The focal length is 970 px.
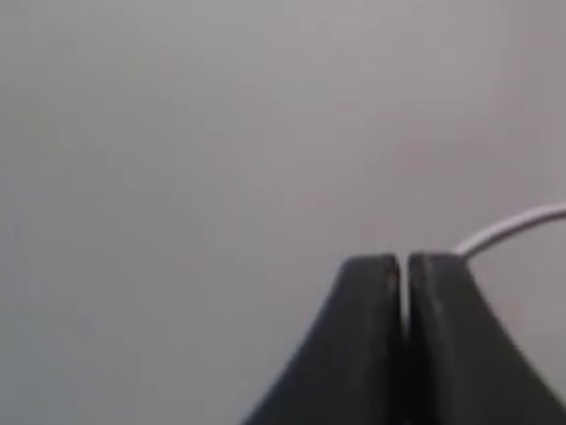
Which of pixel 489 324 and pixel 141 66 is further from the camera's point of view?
pixel 141 66

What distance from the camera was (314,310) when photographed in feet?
2.012

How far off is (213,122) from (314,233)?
95mm

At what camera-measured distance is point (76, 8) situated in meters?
0.531

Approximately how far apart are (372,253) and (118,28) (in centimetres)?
20.9

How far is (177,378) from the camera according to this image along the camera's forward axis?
23.21 inches

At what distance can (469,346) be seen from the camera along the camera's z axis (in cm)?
9.3

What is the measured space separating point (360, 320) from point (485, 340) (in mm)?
13

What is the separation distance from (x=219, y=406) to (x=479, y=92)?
25.1 cm

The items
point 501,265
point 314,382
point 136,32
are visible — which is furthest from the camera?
point 501,265

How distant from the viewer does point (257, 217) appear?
58.9 cm

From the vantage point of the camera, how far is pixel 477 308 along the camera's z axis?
0.099 meters

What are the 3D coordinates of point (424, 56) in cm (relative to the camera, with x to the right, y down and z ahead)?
(8.9, -9.8, 61.0)

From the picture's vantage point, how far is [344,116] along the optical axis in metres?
0.598

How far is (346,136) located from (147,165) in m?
0.122

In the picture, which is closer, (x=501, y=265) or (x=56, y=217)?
(x=56, y=217)

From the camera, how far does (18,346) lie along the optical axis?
0.554m

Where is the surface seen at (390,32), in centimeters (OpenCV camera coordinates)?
(6.6, -11.1, 59.9)

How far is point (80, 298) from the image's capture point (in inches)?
22.07

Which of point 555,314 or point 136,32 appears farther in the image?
point 555,314

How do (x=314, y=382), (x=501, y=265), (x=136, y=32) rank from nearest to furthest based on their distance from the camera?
(x=314, y=382) → (x=136, y=32) → (x=501, y=265)

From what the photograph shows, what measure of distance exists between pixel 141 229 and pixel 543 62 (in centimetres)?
28.7

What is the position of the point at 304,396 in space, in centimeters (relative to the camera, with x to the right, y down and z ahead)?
(0.2, 1.6, 8.8)
